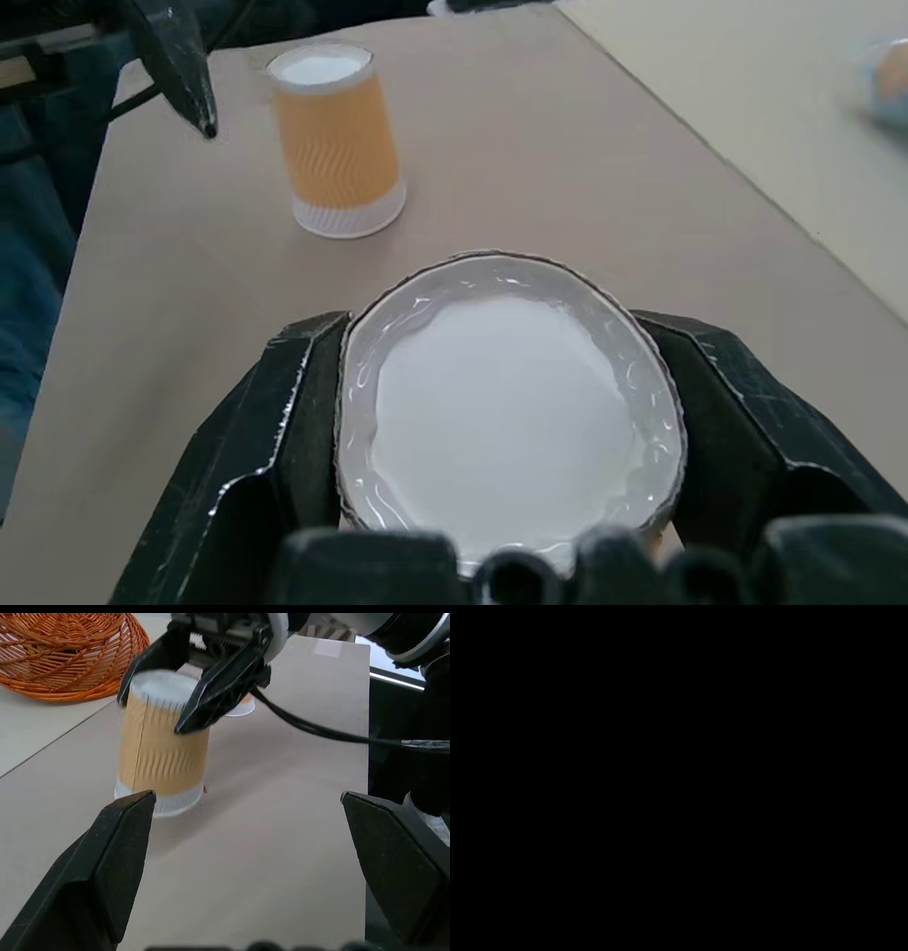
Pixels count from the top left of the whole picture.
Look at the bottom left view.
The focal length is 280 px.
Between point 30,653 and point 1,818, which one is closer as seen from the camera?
point 1,818

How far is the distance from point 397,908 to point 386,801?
0.098 feet

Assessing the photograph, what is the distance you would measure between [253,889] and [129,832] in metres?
0.169

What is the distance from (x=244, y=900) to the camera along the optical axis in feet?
0.702

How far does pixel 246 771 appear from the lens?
1.059ft

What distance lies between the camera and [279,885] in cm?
22.2

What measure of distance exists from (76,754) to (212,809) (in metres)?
0.190

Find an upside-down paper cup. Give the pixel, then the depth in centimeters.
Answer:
(160,743), 17.7 centimeters

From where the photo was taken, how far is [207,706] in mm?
164

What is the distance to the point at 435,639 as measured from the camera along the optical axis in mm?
262

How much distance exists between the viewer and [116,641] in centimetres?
42.6

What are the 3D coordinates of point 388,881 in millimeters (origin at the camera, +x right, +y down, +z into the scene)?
(44, 27, 75)

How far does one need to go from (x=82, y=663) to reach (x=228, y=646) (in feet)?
1.017

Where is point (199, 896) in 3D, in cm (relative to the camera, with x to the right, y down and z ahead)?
(-2.1, 8.9, 21.5)

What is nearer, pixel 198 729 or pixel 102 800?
pixel 198 729

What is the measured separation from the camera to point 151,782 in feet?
0.635

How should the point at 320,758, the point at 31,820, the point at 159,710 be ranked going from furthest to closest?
the point at 320,758 → the point at 31,820 → the point at 159,710

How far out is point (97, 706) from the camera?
1.373 feet
